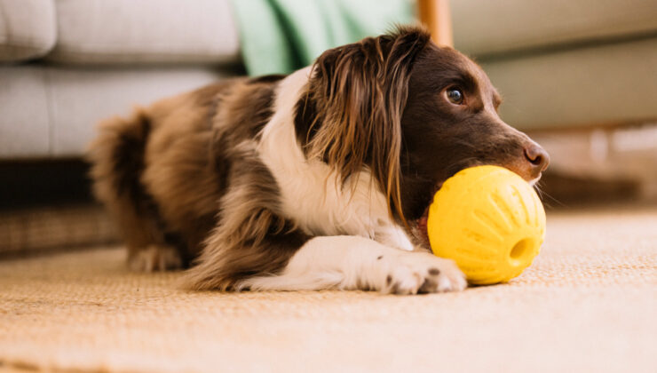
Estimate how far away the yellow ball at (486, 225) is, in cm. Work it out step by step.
Edges: (486, 165), (486, 284)
True span: about 9.7 cm
Span in pixels = 284 - 165 = 119 px
Focal length: about 1360 px
Depth = focal length * true span / span in pixels = 1360 * 9.7 / 119 = 110.9 cm
